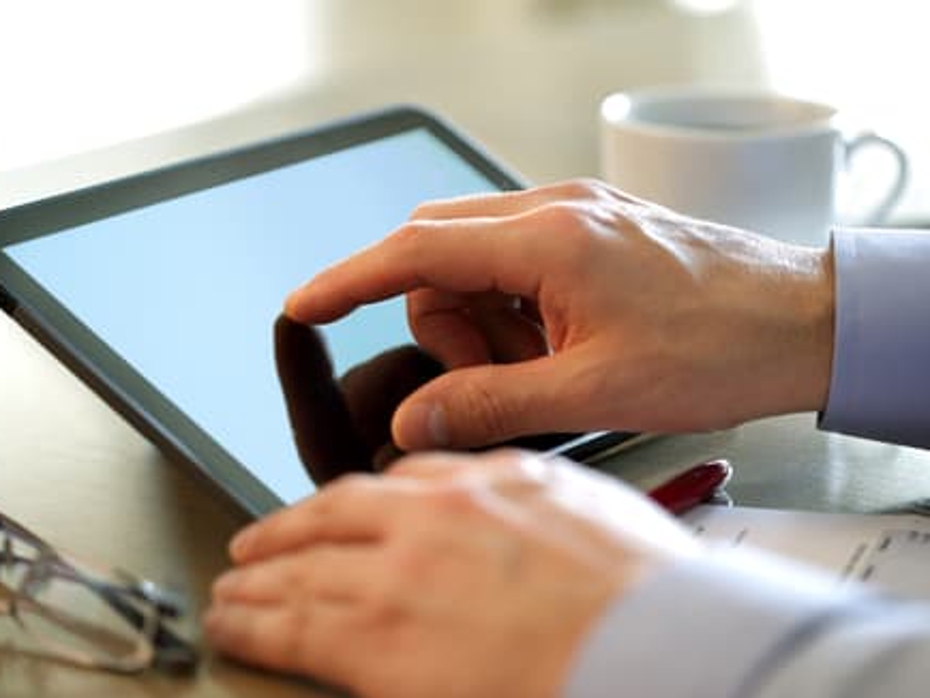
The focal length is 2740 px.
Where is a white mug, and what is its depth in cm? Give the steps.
Pixel: (738, 159)
Edge pixels: (601, 131), (903, 189)
Apparent span = √((903 - 601)² + (189 - 131)²) = 308 px
Physical span ≈ 12.0 cm
Depth = focal length × physical span / apparent span = 2740 × 12.0 / 308 = 106.8 cm
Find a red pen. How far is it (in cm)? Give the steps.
Pixel: (693, 487)
Edge pixels: (656, 502), (731, 465)
Apparent span = √((731 - 656)² + (502 - 465)²) = 84 px
Physical span ≈ 2.7 cm
Depth = focal length × physical span / apparent span = 2740 × 2.7 / 84 = 88.1 cm
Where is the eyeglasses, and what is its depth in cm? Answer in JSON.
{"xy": [46, 592], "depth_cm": 82.6}
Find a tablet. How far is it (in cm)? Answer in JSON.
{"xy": [226, 287], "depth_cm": 92.2}
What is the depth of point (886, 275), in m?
0.92
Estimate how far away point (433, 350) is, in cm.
92.3
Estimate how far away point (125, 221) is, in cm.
92.1
